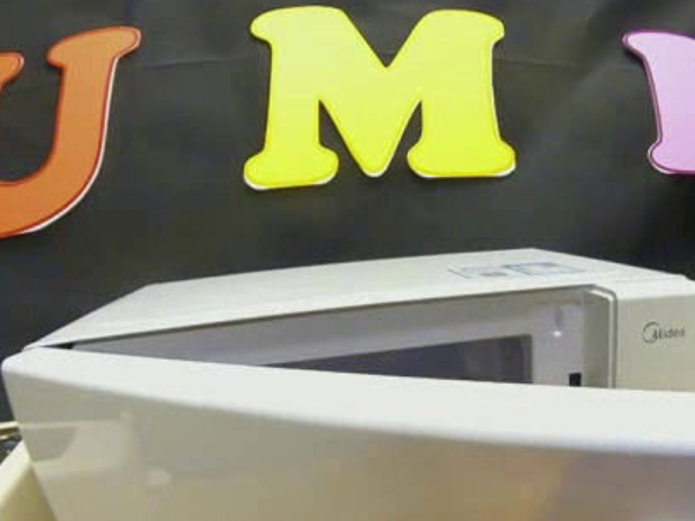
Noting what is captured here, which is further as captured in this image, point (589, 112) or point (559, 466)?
point (589, 112)

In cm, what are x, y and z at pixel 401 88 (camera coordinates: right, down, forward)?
(5.4, -25.0, 67.7)

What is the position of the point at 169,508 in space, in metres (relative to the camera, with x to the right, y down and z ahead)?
(-0.069, 0.090, 0.168)

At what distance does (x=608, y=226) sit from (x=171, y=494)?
2.218ft

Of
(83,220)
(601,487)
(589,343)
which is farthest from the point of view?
(83,220)

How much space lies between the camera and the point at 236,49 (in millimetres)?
645

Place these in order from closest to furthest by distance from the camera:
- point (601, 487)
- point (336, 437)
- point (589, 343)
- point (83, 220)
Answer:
point (601, 487)
point (336, 437)
point (589, 343)
point (83, 220)

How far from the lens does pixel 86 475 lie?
187mm

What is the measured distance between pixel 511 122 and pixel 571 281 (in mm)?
459

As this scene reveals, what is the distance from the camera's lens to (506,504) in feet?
0.37

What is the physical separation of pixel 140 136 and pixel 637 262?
2.212ft

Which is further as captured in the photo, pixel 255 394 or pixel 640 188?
pixel 640 188

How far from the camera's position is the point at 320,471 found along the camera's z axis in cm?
13.4

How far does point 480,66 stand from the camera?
69.1 centimetres

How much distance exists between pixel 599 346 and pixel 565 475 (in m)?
0.20

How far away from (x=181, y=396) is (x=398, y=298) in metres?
0.15

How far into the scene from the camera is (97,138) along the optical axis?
2.001 feet

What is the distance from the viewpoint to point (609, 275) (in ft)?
1.01

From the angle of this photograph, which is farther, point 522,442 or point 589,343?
point 589,343

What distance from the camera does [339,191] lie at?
2.174ft

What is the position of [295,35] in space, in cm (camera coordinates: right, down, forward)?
(-8.9, -32.7, 65.7)

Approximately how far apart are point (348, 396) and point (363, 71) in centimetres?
61.9

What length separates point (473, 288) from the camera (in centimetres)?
29.6
